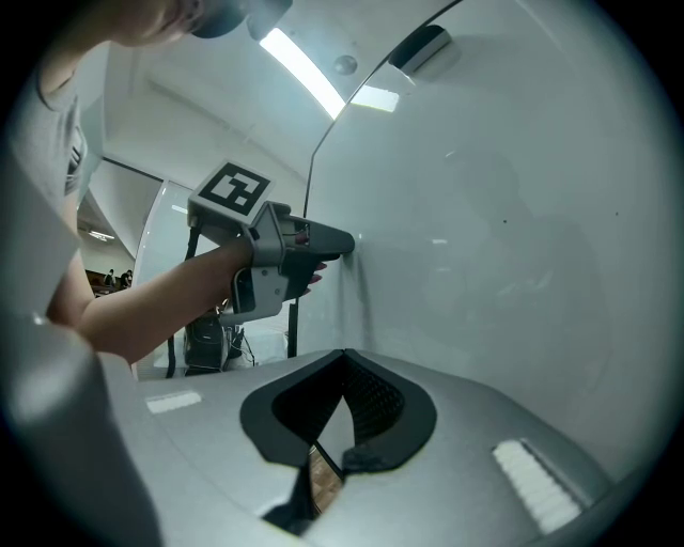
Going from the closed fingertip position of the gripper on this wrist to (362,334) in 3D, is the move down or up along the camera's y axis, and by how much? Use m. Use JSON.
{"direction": "down", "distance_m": 0.025}

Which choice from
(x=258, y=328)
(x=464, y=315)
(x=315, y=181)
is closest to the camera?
(x=464, y=315)

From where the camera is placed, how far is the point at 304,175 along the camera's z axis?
261.1cm

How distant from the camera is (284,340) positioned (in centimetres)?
177.0

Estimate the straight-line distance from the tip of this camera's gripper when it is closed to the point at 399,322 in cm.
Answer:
7.6

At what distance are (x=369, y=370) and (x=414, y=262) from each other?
10.7cm

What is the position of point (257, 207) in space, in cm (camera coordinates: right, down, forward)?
(-7.7, -5.7, 12.9)

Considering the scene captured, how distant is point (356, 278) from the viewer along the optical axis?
8.70 inches

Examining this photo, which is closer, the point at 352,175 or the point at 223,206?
the point at 223,206

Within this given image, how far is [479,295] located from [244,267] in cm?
19.9

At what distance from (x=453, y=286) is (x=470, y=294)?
0.048 ft

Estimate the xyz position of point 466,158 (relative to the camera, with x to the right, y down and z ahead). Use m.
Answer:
(0.107, -0.099, 0.103)

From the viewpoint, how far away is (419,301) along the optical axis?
0.14 m

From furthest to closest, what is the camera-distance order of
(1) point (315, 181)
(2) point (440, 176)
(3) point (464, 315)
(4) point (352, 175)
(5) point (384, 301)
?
(1) point (315, 181)
(4) point (352, 175)
(5) point (384, 301)
(2) point (440, 176)
(3) point (464, 315)

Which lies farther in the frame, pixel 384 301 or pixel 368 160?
pixel 368 160

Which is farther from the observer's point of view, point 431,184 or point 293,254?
point 293,254

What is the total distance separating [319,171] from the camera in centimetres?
44.1

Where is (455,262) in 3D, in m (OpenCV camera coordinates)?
(0.088, -0.008, 0.112)

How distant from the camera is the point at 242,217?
0.12 metres

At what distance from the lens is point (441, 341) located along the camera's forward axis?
11.2 centimetres

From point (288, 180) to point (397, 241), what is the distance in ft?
9.83

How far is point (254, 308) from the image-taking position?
13.5 centimetres

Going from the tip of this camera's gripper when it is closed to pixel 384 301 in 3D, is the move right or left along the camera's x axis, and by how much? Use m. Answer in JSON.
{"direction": "right", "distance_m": 0.051}

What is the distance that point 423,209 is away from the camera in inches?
5.59

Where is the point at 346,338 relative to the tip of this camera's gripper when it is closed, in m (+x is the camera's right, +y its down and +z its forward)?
(0.012, 0.041, 0.114)

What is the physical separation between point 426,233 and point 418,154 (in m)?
0.10

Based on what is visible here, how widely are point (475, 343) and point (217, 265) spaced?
0.746 feet
